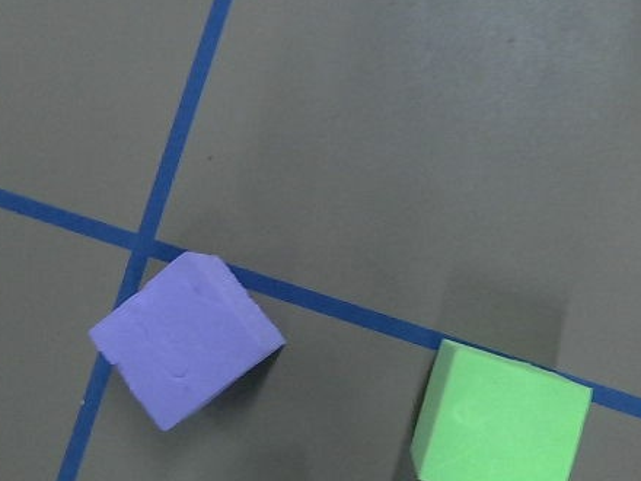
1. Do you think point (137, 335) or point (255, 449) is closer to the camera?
point (137, 335)
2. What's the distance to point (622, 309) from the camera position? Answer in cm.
33.7 cm
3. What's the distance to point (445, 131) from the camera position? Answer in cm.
35.2 cm
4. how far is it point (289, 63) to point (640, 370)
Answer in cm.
24.1 cm
